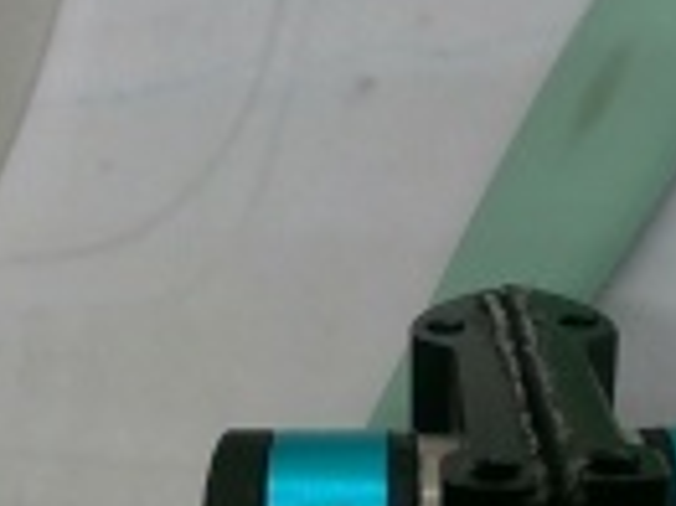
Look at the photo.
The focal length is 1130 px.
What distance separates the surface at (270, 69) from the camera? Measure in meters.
0.147 m
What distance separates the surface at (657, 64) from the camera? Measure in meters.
0.113 m
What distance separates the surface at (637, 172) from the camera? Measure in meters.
0.110 m
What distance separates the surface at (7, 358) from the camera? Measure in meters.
0.153 m
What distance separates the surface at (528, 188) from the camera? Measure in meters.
0.104 m
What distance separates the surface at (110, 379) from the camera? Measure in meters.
0.141 m
